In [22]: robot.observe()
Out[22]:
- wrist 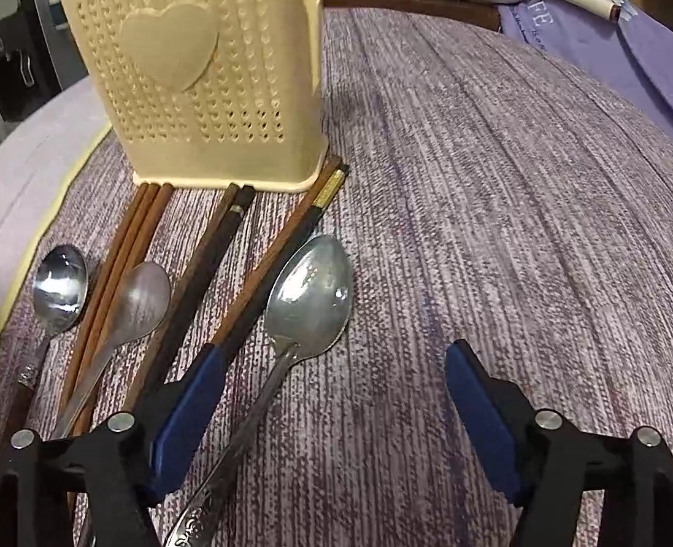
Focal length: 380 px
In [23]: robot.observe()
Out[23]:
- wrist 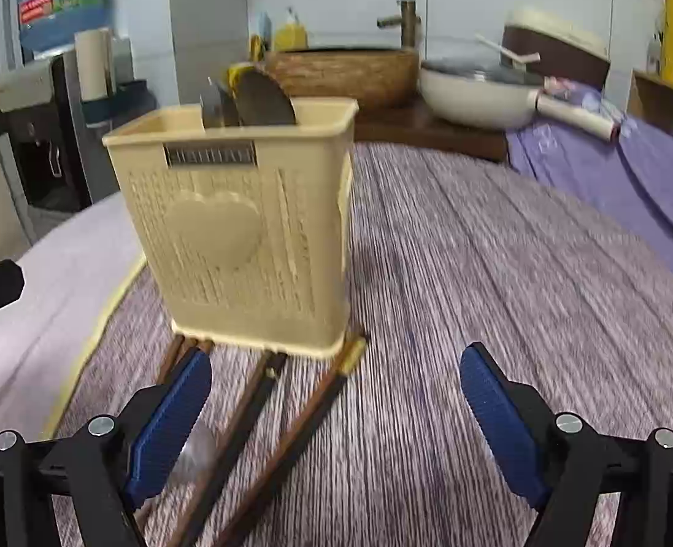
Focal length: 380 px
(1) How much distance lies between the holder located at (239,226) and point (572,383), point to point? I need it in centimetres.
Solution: 24
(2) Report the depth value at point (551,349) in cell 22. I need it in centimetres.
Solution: 15
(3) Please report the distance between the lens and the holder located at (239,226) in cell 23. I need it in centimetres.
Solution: 19
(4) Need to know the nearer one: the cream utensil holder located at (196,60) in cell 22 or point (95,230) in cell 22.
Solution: cream utensil holder located at (196,60) in cell 22
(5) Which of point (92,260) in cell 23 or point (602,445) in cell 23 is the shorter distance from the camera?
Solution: point (602,445) in cell 23
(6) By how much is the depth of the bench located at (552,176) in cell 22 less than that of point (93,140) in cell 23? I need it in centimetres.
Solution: 53
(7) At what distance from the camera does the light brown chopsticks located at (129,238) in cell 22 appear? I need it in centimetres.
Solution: 19
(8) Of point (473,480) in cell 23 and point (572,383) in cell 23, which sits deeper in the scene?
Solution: point (572,383) in cell 23
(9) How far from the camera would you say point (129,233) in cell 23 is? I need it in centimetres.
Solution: 39
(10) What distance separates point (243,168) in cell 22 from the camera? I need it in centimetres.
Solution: 21
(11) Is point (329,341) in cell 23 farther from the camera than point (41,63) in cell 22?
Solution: no
